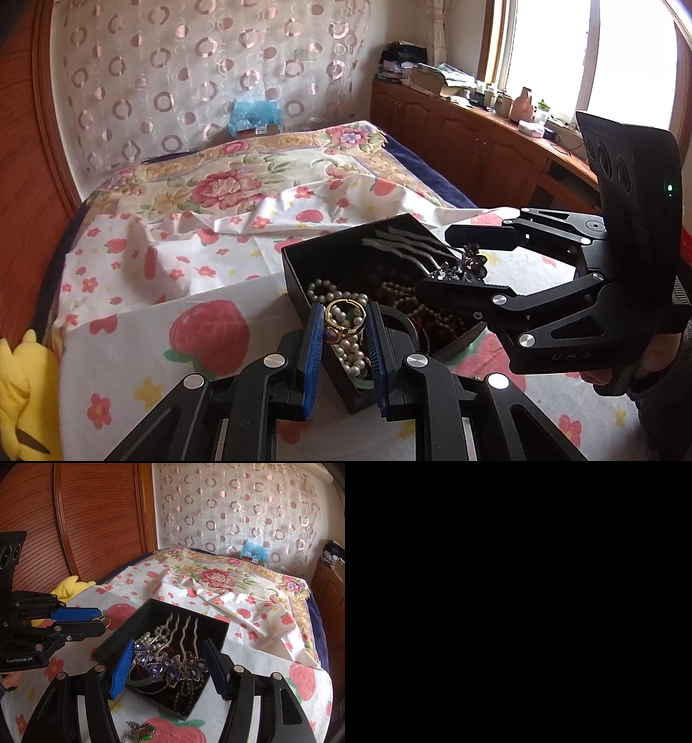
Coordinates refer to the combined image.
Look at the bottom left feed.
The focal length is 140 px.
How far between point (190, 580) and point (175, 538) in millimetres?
1431

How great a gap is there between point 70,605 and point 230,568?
3.577 ft

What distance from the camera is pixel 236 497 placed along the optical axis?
4.044 ft

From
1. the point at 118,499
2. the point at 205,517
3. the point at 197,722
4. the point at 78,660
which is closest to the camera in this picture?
the point at 197,722

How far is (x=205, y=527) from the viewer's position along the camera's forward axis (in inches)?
67.29

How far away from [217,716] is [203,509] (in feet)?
6.69

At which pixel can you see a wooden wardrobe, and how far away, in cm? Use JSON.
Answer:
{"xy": [79, 522], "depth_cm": 61.8}

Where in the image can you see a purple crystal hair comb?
(169, 666)

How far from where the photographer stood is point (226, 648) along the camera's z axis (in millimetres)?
201

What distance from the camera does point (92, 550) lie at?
785 mm

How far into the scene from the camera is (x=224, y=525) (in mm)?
1552

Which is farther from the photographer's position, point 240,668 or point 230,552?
point 230,552

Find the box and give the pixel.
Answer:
(116,648)

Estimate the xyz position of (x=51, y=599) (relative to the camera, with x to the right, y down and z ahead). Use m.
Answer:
(-0.145, -0.006, 0.121)

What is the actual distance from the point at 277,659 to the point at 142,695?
21.3 centimetres

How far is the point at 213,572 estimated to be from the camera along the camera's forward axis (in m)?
1.01

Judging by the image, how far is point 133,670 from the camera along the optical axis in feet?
0.57

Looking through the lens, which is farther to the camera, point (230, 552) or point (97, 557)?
point (230, 552)

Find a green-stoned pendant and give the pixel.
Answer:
[142, 733]

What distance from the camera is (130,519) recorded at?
97.8cm

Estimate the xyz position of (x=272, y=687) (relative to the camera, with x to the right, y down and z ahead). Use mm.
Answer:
(56, 46, 52)
